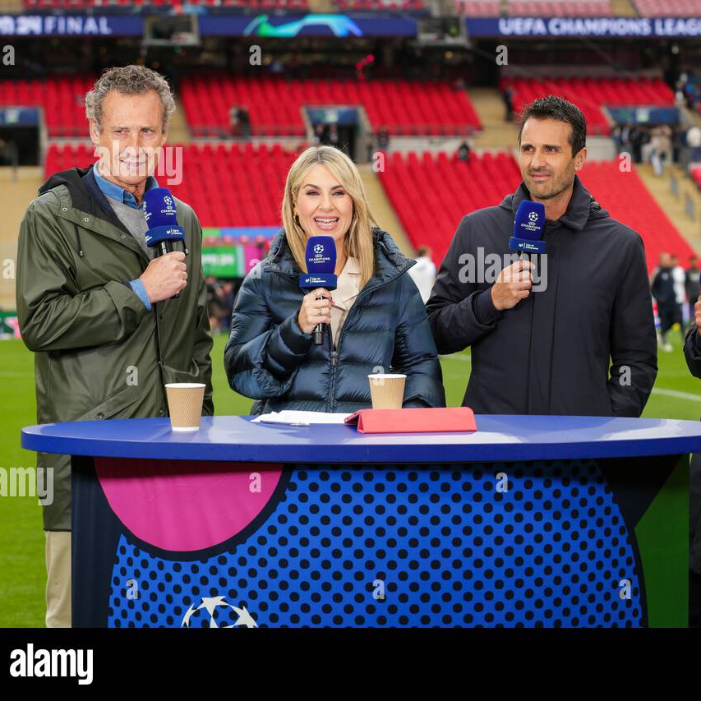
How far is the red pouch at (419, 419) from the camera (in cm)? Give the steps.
Opposite edges: (344, 422), (475, 420)
Real span ≈ 32.2 cm
Apparent span = √((475 − 344)² + (422 − 420)²) = 131 px
Focal length ≈ 1390 px
Distance from the camera = focal length × real span ÷ apparent span = 1390 × 32.2 ÷ 131 = 341.7 cm
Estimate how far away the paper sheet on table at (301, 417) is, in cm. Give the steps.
Opposite edges: (255, 416), (345, 422)
Real span ≈ 23.9 cm
Apparent span = √((345 − 255)² + (422 − 416)²) = 90 px
Distance from the camera = focal length × real span ÷ apparent span = 1390 × 23.9 ÷ 90 = 369.1 cm
